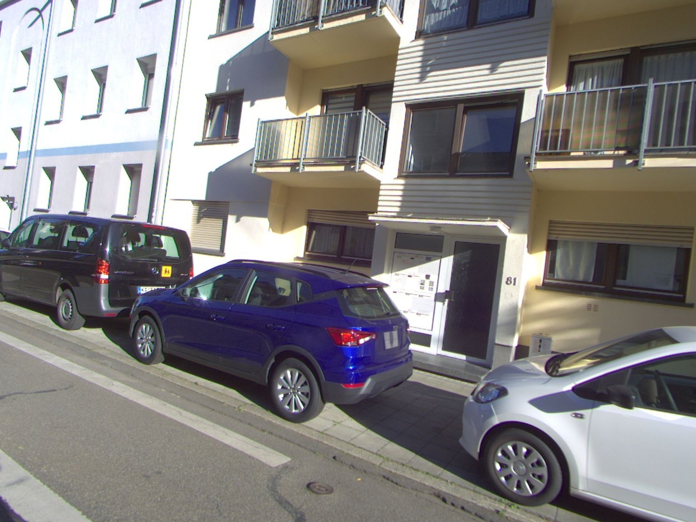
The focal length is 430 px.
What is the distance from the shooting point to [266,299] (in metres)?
5.08

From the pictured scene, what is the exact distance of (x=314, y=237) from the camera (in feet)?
35.8

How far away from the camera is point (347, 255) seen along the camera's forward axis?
10.0m

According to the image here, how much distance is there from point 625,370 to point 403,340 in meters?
2.18

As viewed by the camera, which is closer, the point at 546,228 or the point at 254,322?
the point at 254,322

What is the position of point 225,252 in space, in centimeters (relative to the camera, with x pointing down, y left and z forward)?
(-21, 301, 1046)

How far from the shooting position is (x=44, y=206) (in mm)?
15503

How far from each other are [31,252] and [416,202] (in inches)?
285

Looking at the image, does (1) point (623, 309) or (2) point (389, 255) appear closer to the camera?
(1) point (623, 309)

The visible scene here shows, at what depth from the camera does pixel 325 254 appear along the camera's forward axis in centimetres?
986

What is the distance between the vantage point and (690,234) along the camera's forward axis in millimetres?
6511

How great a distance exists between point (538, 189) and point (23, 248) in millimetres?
9408

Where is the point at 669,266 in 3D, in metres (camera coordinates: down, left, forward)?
(0.09, -4.93, 6.69)

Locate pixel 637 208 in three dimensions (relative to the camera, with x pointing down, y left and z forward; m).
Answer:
(-0.78, -4.50, 6.80)

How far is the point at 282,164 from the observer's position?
884 centimetres

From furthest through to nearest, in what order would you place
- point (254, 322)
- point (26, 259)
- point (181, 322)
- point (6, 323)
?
point (26, 259) → point (6, 323) → point (181, 322) → point (254, 322)

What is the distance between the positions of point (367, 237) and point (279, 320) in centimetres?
554

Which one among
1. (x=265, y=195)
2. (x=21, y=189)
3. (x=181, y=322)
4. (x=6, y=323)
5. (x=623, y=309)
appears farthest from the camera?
(x=21, y=189)

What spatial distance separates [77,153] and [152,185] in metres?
4.39

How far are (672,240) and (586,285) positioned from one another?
132 centimetres

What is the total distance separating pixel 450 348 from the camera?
8690 mm

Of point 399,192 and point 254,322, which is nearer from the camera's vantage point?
point 254,322

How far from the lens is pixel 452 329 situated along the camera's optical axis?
8938mm
